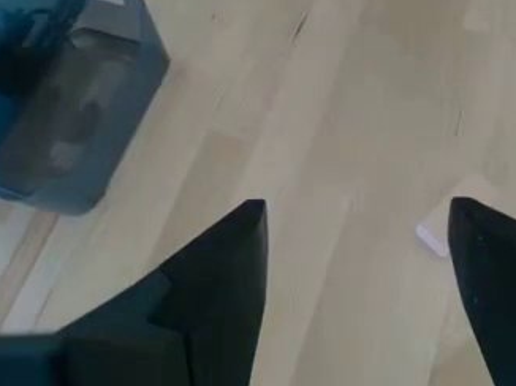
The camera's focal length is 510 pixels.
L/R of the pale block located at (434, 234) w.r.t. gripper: Right.
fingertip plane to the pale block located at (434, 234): 255 mm.
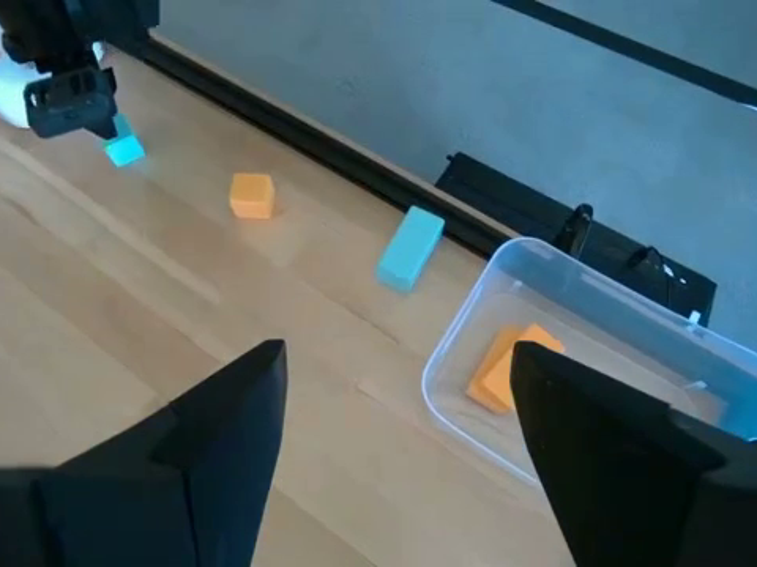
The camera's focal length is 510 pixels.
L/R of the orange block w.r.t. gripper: Right.
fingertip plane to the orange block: 227 mm.
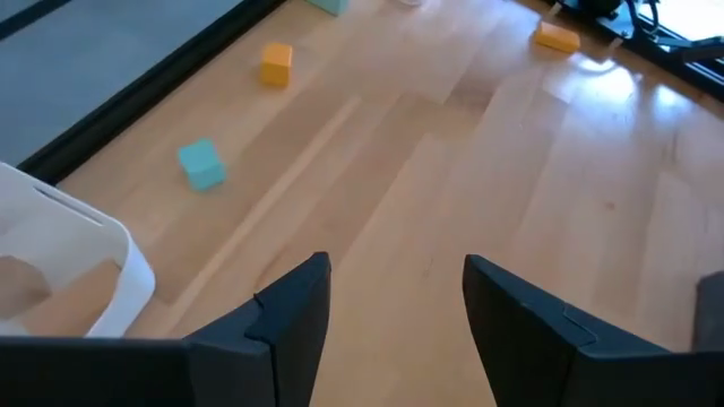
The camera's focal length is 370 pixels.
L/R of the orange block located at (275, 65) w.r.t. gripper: Left.
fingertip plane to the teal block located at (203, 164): 214 mm.
